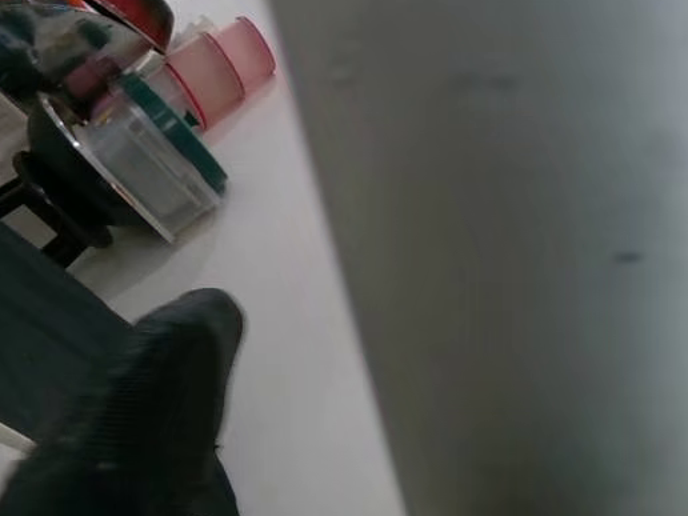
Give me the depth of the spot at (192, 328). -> About 0.084 m.
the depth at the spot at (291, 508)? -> About 0.820 m.
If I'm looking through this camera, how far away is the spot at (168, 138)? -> About 1.210 m.
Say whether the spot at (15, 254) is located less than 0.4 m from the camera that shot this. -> No.
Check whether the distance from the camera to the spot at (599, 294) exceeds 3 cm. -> Yes.
